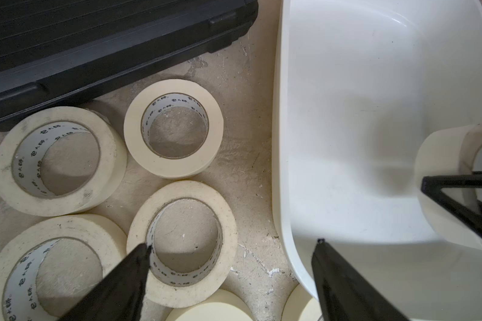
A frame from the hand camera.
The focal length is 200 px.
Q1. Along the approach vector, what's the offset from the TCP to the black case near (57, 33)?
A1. about 16.9 centimetres

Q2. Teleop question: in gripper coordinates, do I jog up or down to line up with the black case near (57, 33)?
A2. up

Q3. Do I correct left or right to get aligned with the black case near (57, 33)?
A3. left

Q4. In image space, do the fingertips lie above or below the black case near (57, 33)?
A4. below

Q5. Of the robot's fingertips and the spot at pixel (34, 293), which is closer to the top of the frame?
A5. the robot's fingertips

